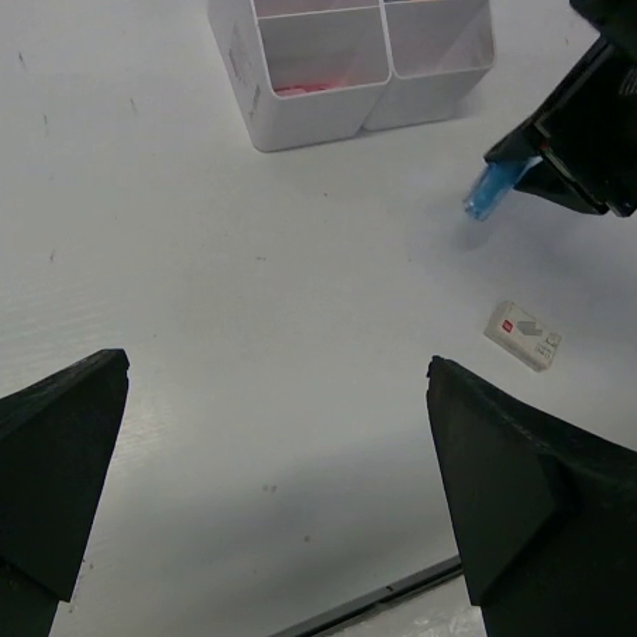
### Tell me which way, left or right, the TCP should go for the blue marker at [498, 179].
right

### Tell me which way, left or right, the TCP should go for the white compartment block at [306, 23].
right

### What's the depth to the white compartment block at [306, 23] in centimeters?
37.4cm

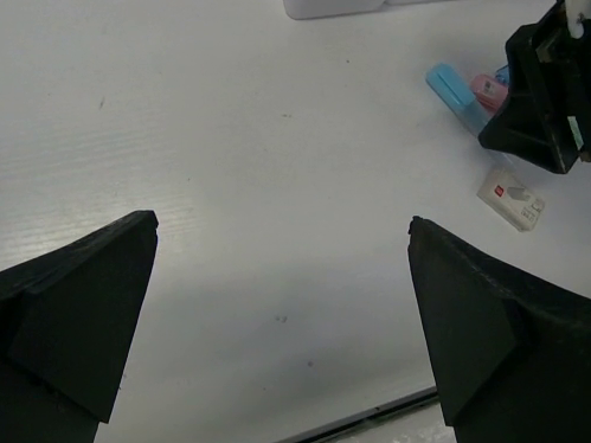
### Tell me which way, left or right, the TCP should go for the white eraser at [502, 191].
right

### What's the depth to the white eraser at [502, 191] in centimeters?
40.3cm

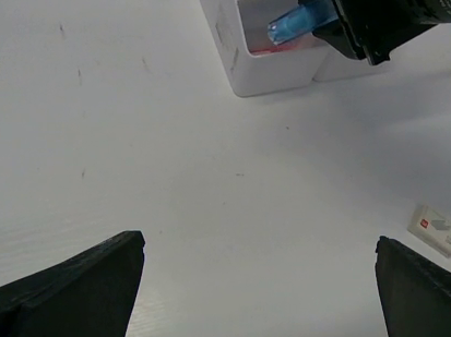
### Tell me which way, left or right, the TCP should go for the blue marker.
right

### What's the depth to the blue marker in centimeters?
34.9cm

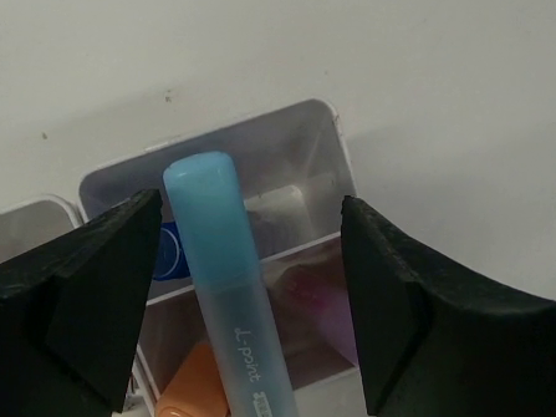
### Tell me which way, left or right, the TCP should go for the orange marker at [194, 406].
left

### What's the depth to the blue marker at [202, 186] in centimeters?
16.0cm

